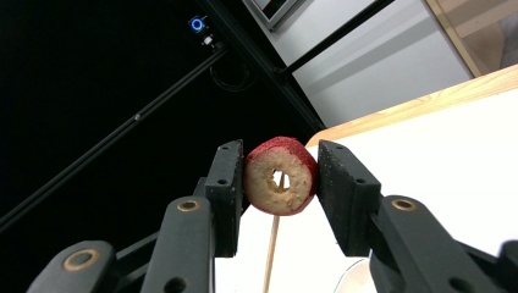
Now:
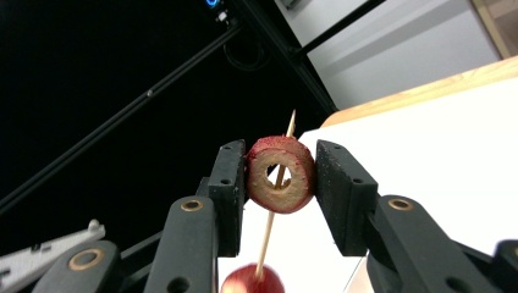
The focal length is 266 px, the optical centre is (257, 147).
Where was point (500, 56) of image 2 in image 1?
[472, 75]
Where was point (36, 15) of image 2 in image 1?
[22, 44]
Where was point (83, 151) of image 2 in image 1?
[69, 178]
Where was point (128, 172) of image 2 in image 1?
[116, 197]
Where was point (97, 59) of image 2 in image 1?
[84, 85]
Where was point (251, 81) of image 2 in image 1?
[238, 101]
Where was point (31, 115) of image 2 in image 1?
[15, 143]
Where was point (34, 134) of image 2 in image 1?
[18, 163]
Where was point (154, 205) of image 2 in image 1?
[143, 230]
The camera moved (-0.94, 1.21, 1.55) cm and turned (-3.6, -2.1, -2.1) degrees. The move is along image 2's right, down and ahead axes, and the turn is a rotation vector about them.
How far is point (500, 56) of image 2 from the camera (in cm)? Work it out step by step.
Same point in image 1: (472, 75)
Lens distortion: small
With the camera's turn undone = (472, 75) rotated by (3.6, 2.1, 2.1) degrees = (496, 63)
Shift in y = 63 - 56 = 7 px, too small to triangulate
Estimated depth ≈ 121.5 cm
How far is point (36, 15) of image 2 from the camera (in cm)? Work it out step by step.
Same point in image 1: (22, 44)
Lens distortion: small
With the camera's turn undone = (22, 44) rotated by (3.6, 2.1, 2.1) degrees = (37, 19)
Shift in y = 19 - 15 = 4 px, too small to triangulate
Estimated depth ≈ 109.8 cm
